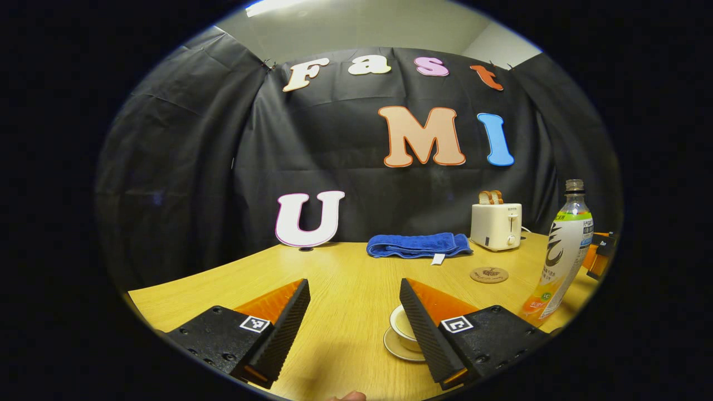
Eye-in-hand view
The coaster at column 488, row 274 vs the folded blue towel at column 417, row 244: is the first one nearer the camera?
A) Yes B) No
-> A)
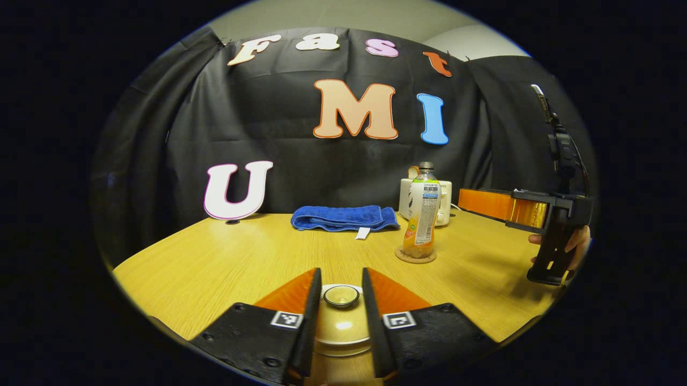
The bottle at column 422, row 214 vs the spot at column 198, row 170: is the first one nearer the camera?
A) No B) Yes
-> B)
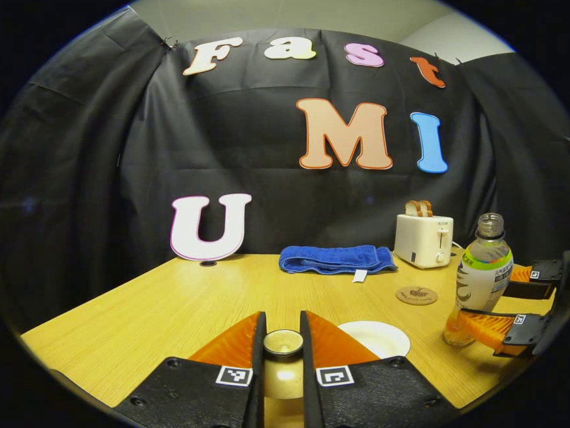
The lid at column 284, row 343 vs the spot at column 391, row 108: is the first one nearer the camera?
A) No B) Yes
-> B)
